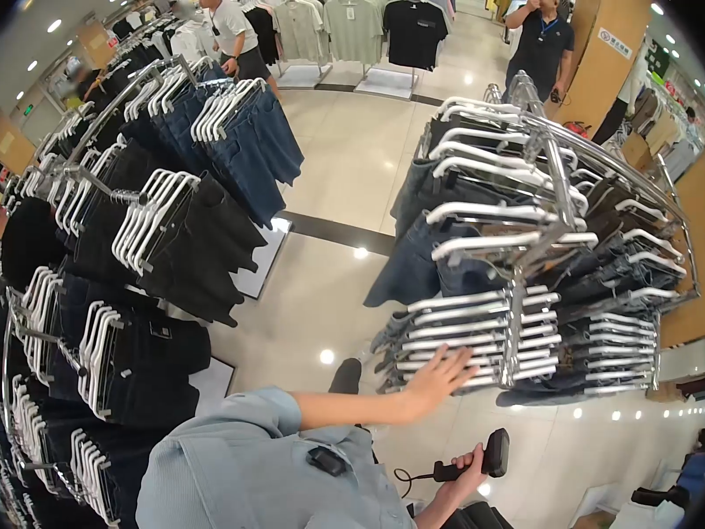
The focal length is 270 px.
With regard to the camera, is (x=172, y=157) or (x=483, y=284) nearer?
(x=483, y=284)

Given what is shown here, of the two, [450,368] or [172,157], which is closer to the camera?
[450,368]

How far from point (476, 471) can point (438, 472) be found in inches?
3.57

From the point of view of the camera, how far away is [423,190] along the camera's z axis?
1.800ft

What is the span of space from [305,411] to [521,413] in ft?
5.127

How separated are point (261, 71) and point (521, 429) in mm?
3379

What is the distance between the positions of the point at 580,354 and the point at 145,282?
1295 mm

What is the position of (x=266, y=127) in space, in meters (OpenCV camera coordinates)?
(-0.373, -0.607, 1.047)

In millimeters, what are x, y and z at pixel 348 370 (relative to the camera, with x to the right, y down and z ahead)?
(-18, 527, 1288)

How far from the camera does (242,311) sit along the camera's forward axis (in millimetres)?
1657

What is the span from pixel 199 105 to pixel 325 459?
3.924ft

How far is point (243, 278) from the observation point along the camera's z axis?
1.632 meters

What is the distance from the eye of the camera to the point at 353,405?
0.407 metres

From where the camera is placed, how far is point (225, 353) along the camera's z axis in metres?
1.543

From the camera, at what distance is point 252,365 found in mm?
1626

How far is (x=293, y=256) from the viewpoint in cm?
188.2

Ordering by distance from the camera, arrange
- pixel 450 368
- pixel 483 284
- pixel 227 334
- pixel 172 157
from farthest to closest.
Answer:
pixel 227 334 → pixel 172 157 → pixel 483 284 → pixel 450 368

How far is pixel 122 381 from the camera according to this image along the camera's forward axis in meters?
0.579

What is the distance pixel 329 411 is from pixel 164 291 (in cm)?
69.3

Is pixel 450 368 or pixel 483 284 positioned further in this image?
pixel 483 284

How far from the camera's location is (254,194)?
44.12 inches

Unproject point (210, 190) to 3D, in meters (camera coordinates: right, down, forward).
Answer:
(-0.491, -0.261, 0.829)

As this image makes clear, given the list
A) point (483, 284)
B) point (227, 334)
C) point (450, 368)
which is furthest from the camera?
point (227, 334)
